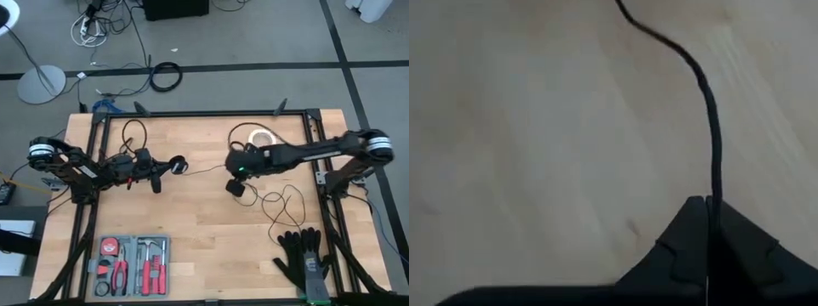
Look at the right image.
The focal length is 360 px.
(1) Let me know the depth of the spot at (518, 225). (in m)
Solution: That's 0.212 metres.
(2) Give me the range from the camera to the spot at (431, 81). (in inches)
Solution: Roughly 9.4 inches from the viewpoint.
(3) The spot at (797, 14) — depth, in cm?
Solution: Depth: 22.0 centimetres.
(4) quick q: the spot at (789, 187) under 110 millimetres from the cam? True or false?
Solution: False
